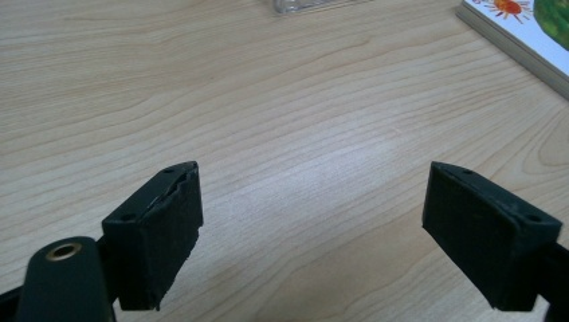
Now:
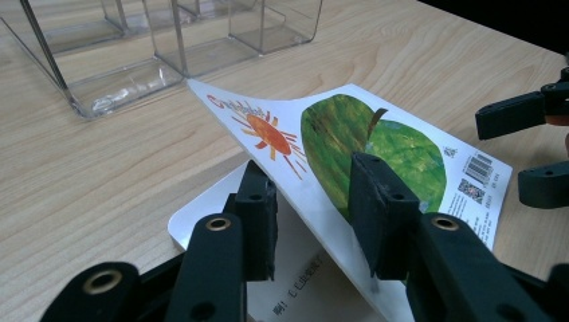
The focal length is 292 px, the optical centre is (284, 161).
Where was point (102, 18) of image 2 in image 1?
out of view
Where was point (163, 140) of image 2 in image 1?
[341, 42]
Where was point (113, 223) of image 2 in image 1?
[307, 98]
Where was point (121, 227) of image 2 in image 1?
[314, 102]
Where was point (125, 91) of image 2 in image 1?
out of view
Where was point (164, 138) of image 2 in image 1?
[342, 41]
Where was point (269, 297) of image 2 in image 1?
hidden
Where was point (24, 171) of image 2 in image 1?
[235, 45]
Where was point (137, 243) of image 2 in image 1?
[327, 117]
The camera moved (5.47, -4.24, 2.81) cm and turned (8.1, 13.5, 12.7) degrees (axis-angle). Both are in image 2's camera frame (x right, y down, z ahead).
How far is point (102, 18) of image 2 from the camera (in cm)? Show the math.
Match in image 1: out of view, so can't triangulate
Depth by eye ≈ 29.9 cm
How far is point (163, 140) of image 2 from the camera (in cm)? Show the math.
Match in image 1: (341, 42)
Lens distortion: small
With the camera's turn undone = (341, 42) rotated by (-8.1, -13.5, -12.7) degrees = (249, 87)
Parallax in x = 249 − 163 = 86 px
Pixels from centre = 249 − 284 = -35 px
Depth = (focal length × move right − pixels from centre × move ahead) / parallax = (292 × 5.47 − (-35) × 2.81) / 86 = (1597.24 − (-98.35)) / 86 = 1695.59 / 86 = 19.7 cm
